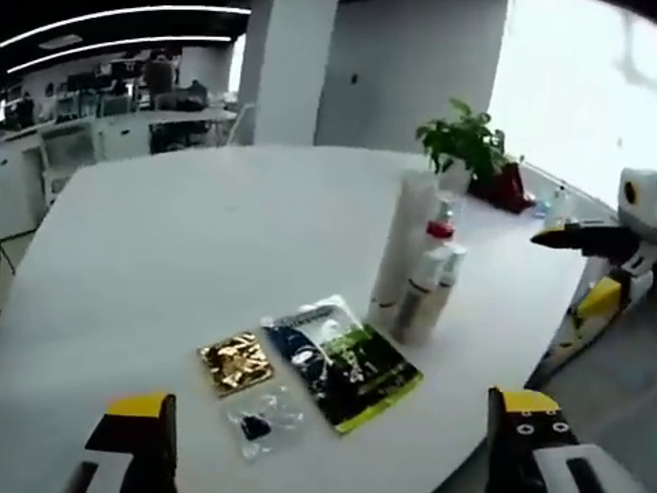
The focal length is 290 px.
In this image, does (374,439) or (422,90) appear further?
(422,90)

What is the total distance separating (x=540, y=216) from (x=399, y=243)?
1.17 meters

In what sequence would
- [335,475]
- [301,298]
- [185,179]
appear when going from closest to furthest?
[335,475] < [301,298] < [185,179]

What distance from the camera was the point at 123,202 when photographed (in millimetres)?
542

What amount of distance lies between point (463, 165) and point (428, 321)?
0.87 metres

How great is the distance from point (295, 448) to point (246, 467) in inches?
1.81

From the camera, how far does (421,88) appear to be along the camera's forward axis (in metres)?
2.57

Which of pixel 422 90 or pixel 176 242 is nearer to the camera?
pixel 176 242

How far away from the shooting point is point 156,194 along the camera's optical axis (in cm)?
60.0

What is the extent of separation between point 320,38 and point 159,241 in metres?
3.07

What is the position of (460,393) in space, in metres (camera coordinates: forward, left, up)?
(0.265, -0.147, -0.161)

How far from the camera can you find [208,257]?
417 millimetres

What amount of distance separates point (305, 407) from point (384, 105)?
330.7 centimetres

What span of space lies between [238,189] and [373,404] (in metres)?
0.59

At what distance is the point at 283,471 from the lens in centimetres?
17.7

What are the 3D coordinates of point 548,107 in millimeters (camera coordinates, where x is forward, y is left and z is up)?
(1650, -1788, 1174)

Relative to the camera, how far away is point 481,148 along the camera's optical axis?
90.4 cm

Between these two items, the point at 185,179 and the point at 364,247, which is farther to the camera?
the point at 185,179

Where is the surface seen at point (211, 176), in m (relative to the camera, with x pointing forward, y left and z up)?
(0.740, 0.324, 0.195)

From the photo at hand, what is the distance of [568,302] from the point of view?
1.533 ft

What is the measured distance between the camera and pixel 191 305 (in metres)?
0.33

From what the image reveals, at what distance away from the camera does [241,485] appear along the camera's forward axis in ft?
0.52

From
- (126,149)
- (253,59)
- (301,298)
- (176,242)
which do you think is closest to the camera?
(301,298)
